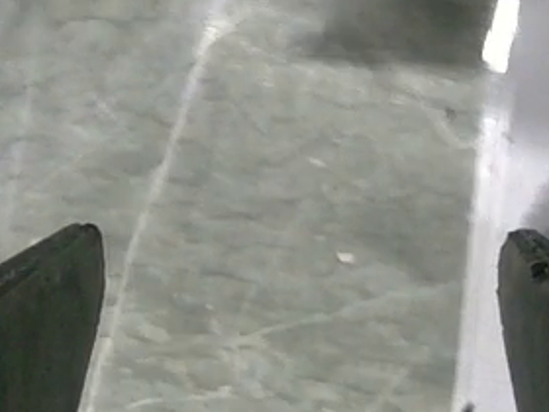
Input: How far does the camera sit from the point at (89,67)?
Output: Maybe 0.203 m.
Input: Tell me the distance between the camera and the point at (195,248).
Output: The depth is 0.219 m.
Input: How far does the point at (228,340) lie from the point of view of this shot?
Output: Depth: 0.232 m.
